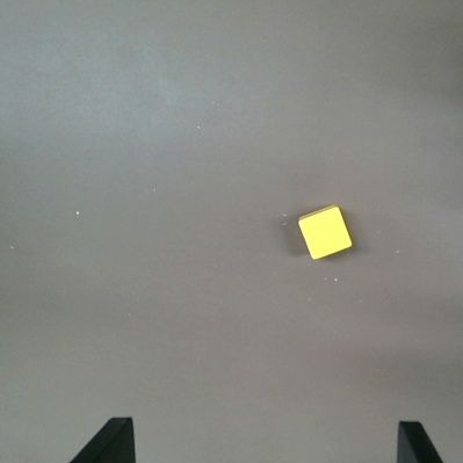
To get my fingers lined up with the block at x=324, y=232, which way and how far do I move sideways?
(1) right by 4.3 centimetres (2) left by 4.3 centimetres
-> 1
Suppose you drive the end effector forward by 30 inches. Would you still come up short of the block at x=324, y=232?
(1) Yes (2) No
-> 2
